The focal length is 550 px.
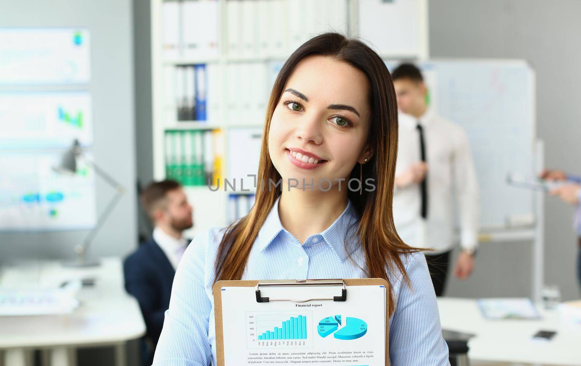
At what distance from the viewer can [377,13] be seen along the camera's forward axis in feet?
11.5

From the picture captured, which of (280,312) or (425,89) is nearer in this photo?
(280,312)

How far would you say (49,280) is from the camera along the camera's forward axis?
2.99 metres

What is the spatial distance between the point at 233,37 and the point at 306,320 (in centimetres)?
285

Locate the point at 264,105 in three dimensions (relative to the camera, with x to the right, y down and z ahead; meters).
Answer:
(-0.17, -0.49, 3.47)

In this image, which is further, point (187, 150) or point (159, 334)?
point (187, 150)

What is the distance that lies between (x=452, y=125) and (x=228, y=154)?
1.38 meters

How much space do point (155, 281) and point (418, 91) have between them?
1.77m

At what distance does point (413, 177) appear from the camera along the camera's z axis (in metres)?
3.00

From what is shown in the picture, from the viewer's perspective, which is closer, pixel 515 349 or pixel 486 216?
pixel 515 349

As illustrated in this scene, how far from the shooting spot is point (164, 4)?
3.42 meters

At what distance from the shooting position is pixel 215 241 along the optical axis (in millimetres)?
1008

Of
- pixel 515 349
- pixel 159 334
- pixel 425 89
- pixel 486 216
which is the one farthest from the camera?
pixel 486 216

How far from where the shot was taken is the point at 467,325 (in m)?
2.07

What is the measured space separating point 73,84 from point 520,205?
3129 millimetres

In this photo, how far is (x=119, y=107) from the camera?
3639 millimetres

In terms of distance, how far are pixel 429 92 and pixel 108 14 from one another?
2168 millimetres

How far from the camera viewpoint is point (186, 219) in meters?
2.89

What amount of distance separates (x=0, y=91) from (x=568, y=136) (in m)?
4.30

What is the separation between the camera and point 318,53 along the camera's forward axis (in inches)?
38.3

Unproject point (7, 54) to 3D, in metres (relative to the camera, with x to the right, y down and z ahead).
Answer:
(-1.82, -0.83, 3.55)

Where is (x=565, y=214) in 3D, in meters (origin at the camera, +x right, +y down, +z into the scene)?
(2.29, 0.26, 4.59)

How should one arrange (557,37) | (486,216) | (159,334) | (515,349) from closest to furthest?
(515,349), (159,334), (486,216), (557,37)
